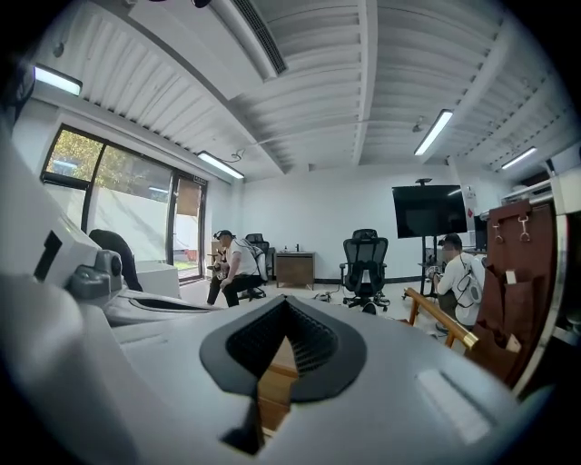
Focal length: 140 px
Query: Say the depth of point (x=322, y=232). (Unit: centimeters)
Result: Estimated at 293.7cm.
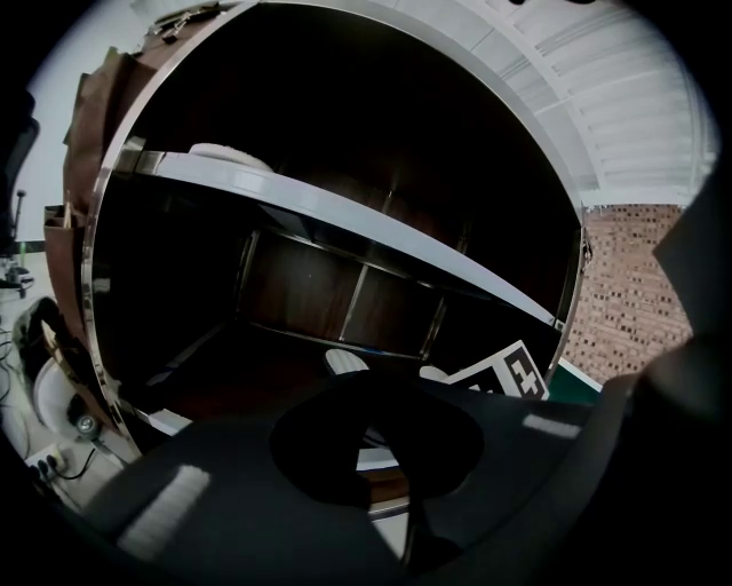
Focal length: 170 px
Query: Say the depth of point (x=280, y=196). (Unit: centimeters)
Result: Estimated at 10.9cm.
